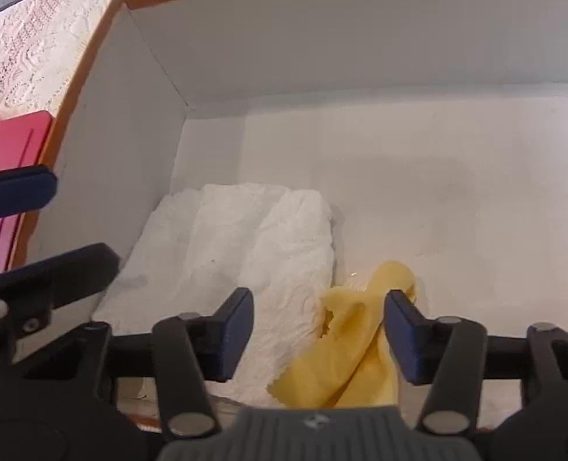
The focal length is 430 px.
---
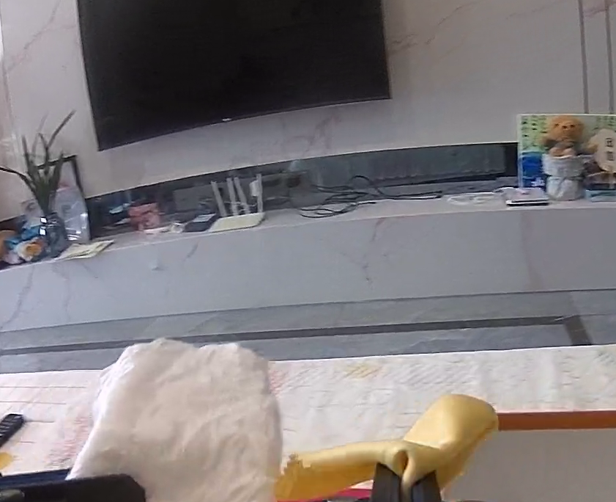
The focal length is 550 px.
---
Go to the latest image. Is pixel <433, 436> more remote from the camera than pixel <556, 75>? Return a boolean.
false
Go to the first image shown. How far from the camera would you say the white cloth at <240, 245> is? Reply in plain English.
Looks like 0.228 m.
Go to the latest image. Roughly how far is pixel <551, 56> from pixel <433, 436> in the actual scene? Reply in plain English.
1.919 m
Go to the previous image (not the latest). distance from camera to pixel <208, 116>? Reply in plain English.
It's about 0.296 m away.
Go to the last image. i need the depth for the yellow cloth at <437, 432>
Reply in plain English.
0.134 m from the camera.
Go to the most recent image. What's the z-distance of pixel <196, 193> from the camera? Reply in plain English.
About 2.195 m from the camera.
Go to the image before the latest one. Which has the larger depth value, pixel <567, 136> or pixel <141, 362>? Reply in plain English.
Probably pixel <567, 136>.
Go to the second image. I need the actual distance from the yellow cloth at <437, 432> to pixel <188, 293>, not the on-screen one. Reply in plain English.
approx 1.975 m
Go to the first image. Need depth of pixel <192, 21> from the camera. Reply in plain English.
0.220 m, roughly.
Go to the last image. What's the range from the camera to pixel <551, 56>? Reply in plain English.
About 1.712 m from the camera.
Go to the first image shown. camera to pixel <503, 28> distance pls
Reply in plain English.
It's about 0.202 m away.
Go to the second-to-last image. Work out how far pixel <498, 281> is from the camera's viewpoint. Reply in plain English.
Pixel <498, 281> sits about 0.213 m away.
